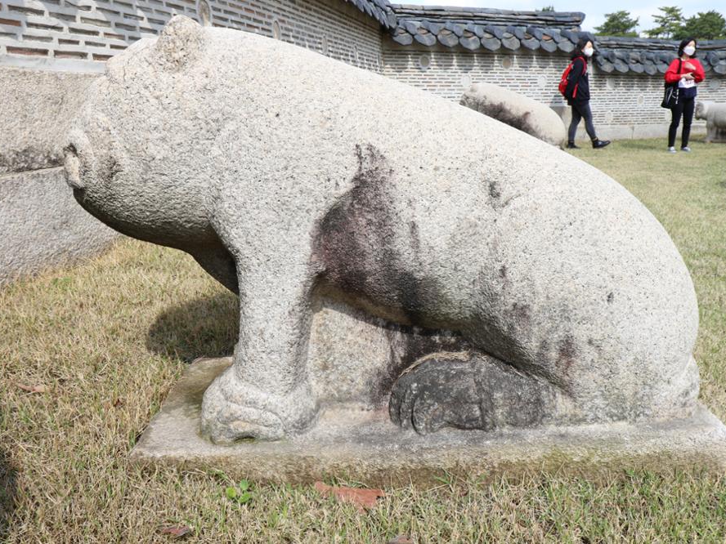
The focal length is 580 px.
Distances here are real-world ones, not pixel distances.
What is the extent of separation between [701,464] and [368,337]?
1.20m

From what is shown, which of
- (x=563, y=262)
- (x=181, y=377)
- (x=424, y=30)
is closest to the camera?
(x=563, y=262)

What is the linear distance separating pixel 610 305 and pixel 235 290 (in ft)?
4.54

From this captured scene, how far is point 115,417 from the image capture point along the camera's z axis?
2.32m

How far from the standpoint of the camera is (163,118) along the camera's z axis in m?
1.79

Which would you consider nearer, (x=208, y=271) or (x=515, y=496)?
(x=515, y=496)

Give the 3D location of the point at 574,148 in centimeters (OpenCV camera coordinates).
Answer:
(449, -263, 1224)

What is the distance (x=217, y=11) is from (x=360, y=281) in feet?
17.1

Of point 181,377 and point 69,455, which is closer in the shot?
point 69,455

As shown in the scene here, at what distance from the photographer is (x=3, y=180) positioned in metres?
3.64

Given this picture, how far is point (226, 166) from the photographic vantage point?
1.80 metres

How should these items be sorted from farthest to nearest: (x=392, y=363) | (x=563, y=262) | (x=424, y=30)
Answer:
(x=424, y=30) → (x=392, y=363) → (x=563, y=262)

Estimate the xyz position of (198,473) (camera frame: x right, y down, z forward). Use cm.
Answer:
(-56, 68, 198)

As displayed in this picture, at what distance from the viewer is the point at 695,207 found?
6.32 m

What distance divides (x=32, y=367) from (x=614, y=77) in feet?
50.3

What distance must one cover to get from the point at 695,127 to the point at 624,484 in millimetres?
16468

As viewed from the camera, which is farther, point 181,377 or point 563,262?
point 181,377

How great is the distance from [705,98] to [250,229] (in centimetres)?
1682

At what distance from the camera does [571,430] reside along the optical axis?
195 cm

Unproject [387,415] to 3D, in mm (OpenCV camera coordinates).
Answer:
(88, 518, 2096)

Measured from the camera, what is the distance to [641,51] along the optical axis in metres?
14.9

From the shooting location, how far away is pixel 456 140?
5.95 feet

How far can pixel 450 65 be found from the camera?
1386cm
